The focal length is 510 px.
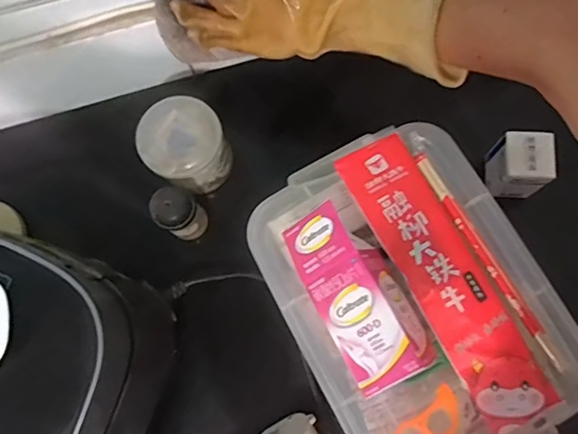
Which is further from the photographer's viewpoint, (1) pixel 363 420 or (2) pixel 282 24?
(2) pixel 282 24

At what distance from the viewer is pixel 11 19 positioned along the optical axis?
0.529m

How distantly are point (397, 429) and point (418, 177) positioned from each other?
0.646 ft

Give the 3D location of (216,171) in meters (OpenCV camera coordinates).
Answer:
(-0.081, -0.051, 0.585)

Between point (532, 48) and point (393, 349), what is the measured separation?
0.718 ft

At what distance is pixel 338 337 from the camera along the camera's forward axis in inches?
14.11

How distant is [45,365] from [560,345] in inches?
15.02

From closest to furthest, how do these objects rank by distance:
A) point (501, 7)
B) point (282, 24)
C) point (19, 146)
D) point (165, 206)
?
point (501, 7) < point (282, 24) < point (165, 206) < point (19, 146)

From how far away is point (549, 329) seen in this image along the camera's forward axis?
1.237 feet

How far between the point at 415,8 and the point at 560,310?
0.261 meters

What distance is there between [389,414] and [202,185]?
1.099ft

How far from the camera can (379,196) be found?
403 mm

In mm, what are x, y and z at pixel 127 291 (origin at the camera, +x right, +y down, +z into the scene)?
(-170, 80, 553)

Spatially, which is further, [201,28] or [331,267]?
[201,28]

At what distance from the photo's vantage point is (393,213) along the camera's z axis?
0.398 meters

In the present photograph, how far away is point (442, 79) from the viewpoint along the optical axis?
1.395ft

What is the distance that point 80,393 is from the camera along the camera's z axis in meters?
0.379

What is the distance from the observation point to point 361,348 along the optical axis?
13.82 inches

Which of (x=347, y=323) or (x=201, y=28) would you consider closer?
(x=347, y=323)

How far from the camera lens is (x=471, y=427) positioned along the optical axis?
37.4 centimetres

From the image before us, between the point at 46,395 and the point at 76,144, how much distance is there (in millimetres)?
551

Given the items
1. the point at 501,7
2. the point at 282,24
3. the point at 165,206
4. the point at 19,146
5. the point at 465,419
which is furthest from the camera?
the point at 19,146

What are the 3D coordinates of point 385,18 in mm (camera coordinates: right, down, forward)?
(80, -163, 416)
